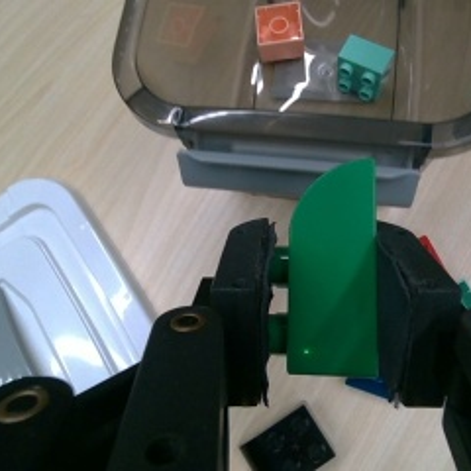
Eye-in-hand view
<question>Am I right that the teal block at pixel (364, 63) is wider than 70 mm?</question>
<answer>No</answer>
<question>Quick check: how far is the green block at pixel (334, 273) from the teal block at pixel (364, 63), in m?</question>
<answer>0.215 m</answer>
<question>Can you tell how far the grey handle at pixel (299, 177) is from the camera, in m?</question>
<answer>0.162 m</answer>
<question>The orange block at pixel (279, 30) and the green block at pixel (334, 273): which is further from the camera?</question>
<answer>The orange block</answer>
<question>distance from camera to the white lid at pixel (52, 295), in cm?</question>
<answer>28.0 cm</answer>
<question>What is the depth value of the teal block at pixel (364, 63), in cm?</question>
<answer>27.0 cm</answer>
